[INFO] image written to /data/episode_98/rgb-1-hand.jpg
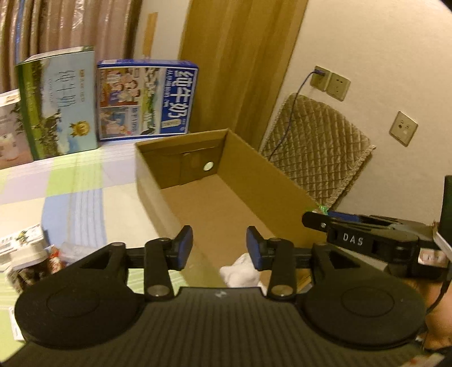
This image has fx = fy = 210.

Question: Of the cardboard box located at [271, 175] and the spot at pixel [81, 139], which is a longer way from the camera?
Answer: When the cardboard box located at [271, 175] and the spot at pixel [81, 139] are compared by camera distance, the farther is the spot at pixel [81, 139].

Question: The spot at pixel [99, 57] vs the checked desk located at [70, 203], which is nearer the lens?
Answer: For the spot at pixel [99, 57] versus the checked desk located at [70, 203], closer to the camera is the checked desk located at [70, 203].

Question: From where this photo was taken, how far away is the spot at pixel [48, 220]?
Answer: From where the picture was taken, the spot at pixel [48, 220] is about 12.2 in away.

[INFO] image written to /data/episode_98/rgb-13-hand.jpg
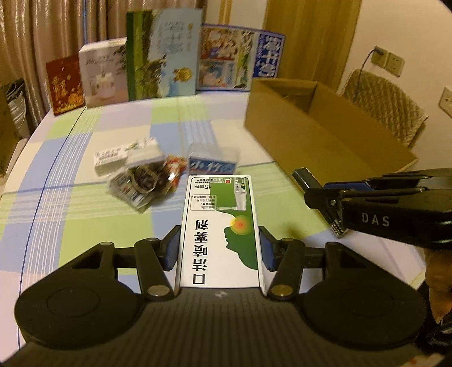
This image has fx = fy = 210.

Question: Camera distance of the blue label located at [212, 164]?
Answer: The blue label located at [212, 164] is at a depth of 13.2 in.

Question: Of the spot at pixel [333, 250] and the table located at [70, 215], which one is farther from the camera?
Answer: Of the pair the table located at [70, 215] and the spot at pixel [333, 250], the one farther out is the table located at [70, 215].

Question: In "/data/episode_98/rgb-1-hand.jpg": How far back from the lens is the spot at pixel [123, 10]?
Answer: The estimated depth of the spot at pixel [123, 10] from the camera is 34.4 in.

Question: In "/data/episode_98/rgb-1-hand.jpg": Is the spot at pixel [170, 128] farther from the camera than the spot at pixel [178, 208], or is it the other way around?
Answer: Of the two, the spot at pixel [170, 128] and the spot at pixel [178, 208], the farther is the spot at pixel [170, 128].

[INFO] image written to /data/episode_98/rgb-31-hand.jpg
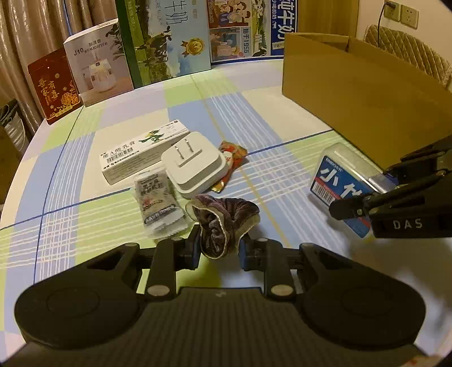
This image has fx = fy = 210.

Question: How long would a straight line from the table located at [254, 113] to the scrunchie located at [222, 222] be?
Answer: As the crow flies, the table located at [254, 113] to the scrunchie located at [222, 222] is 10.3 in.

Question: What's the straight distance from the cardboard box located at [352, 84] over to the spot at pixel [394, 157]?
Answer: From the cardboard box located at [352, 84] to the spot at pixel [394, 157] it is 4.4 in.

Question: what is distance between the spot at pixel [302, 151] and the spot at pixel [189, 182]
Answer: A string stretched from the spot at pixel [302, 151] to the spot at pixel [189, 182] would measure 6.2 in.

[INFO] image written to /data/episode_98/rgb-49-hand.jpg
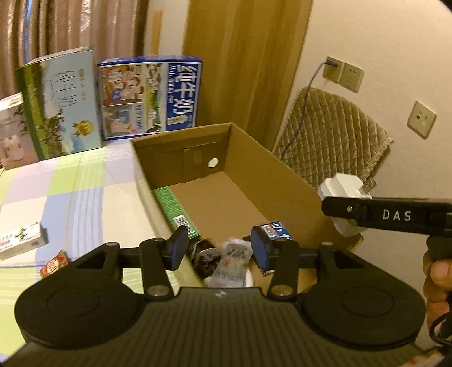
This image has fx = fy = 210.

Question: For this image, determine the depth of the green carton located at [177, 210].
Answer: Judging by eye, the green carton located at [177, 210] is 12.7 in from the camera.

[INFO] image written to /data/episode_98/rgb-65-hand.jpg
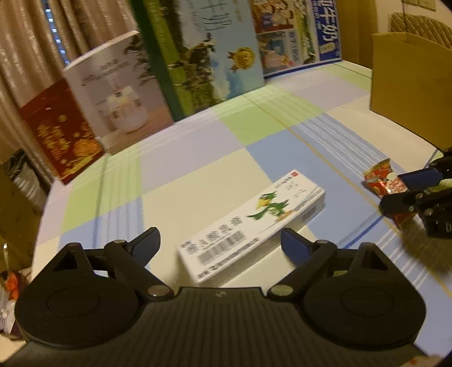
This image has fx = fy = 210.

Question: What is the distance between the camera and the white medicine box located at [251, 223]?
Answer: The distance from the camera to the white medicine box located at [251, 223] is 6.2 in.

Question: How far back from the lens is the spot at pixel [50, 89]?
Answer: The camera is separated from the spot at pixel [50, 89] by 9.3 in.

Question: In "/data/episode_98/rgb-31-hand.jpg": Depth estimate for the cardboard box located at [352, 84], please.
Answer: The distance from the camera to the cardboard box located at [352, 84] comes out to 8.8 in.

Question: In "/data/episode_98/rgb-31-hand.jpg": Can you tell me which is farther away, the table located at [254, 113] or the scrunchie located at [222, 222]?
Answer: Out of the table located at [254, 113] and the scrunchie located at [222, 222], the one further from the camera is the table.

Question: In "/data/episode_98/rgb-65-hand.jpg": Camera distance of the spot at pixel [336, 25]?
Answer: The z-distance from the camera to the spot at pixel [336, 25] is 14.8 in.

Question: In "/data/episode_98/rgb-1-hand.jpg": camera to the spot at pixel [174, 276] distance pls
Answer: The distance from the camera to the spot at pixel [174, 276] comes out to 12.3 in.

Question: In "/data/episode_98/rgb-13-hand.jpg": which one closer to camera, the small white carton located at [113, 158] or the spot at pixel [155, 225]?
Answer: The small white carton located at [113, 158] and the spot at pixel [155, 225] differ in depth, and the closer of them is the spot at pixel [155, 225].

